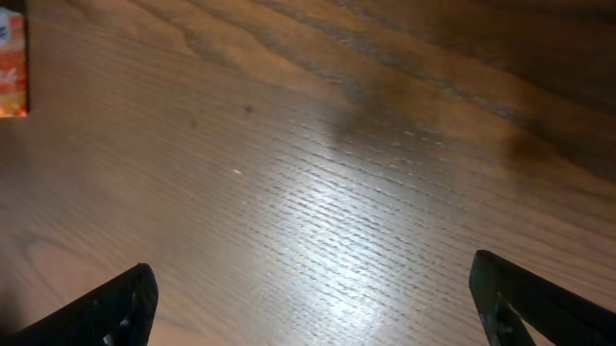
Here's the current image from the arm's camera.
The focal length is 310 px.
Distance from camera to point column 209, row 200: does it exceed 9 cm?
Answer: yes
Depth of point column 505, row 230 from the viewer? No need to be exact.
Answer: 13 cm
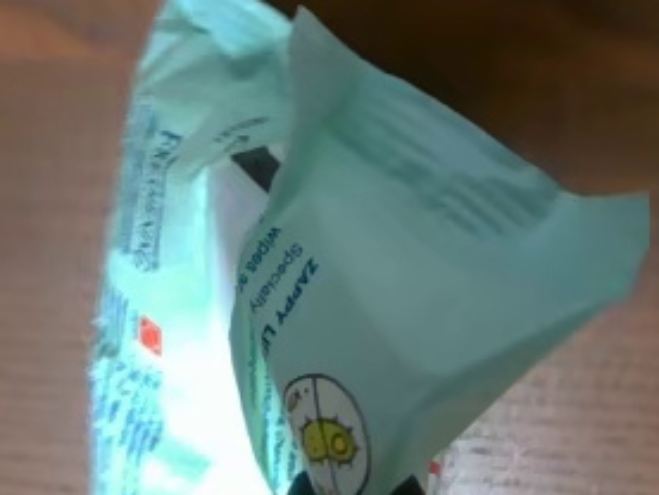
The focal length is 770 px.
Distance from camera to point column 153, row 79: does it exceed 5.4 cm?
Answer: yes
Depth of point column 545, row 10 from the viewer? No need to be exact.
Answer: 12 cm
